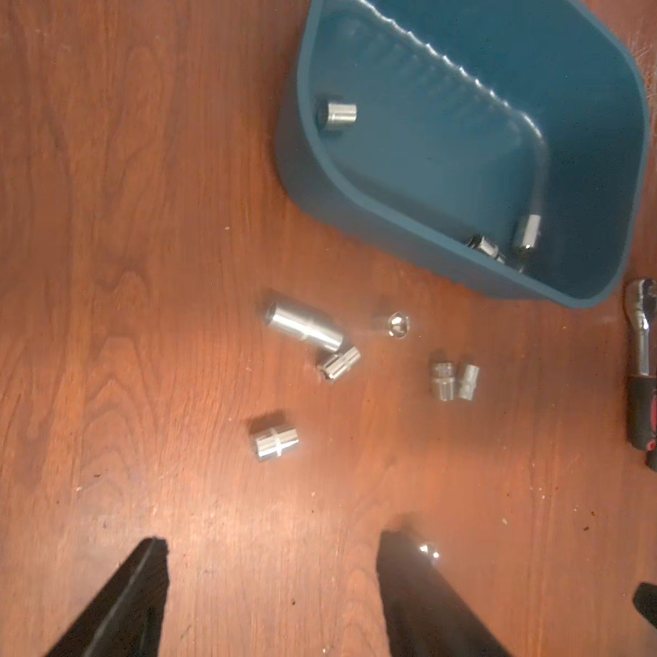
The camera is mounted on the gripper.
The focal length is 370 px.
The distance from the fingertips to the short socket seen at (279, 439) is 12.6 cm.
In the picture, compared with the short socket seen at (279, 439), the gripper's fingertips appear lower.
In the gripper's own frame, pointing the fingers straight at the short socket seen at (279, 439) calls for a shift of 0.1 cm right and 6.5 cm down.
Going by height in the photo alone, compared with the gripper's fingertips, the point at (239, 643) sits lower.
